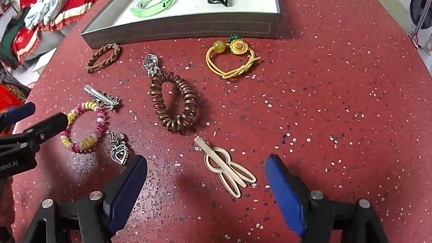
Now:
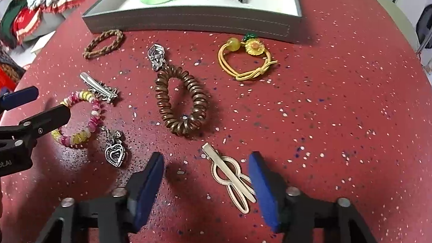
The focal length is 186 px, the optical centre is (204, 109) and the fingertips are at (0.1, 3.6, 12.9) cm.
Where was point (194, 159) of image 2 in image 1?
[189, 152]
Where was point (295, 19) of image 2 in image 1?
[275, 16]
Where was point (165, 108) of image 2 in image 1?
[160, 109]
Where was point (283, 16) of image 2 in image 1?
[263, 15]
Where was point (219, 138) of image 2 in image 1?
[210, 131]
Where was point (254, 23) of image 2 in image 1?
[237, 25]
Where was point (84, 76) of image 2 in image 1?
[87, 88]
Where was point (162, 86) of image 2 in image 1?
[156, 90]
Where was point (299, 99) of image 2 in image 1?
[283, 90]
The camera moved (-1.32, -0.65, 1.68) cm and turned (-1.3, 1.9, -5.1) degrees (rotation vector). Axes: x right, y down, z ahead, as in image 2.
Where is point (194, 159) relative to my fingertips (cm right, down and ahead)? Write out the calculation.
Match in image 1: (189, 152)
Lens distortion: small
With the camera's turn undone = (189, 152) rotated by (1.3, -1.9, 5.1) degrees = (179, 146)
Disparity in x = 179 − 194 = -15 px
Pixels from centre = 179 − 204 = -25 px
Depth = (focal length × move right − pixels from centre × move ahead) / disparity = (186 × (-1.32) − (-25) × 1.68) / (-15) = (-245.52 − (-42)) / (-15) = -203.52 / (-15) = 13.6 cm
Right of the camera = (x − centre x) × depth / focal length = (194 − 204) × 13.6 / 186 = -0.7 cm
Down from the camera = (y − centre y) × depth / focal length = (159 − 109) × 13.6 / 186 = 3.7 cm
Offset = (right, down, depth) − fingertips = (-0.7, 3.7, 13.6) − (0.1, 3.6, 12.9) = (-0.8, 0.1, 0.7) cm
Between the fingers? maybe
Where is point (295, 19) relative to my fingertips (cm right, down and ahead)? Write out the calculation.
Match in image 1: (275, 16)
Lens distortion: too large to triangulate
Estimated depth ≈ 15.4 cm
Right of the camera ≈ 9.1 cm
Down from the camera ≈ -9.0 cm
Offset = (right, down, depth) − fingertips = (9.1, -9.0, 15.4) − (0.1, 3.6, 12.9) = (9.0, -12.6, 2.5) cm
Between the fingers? no
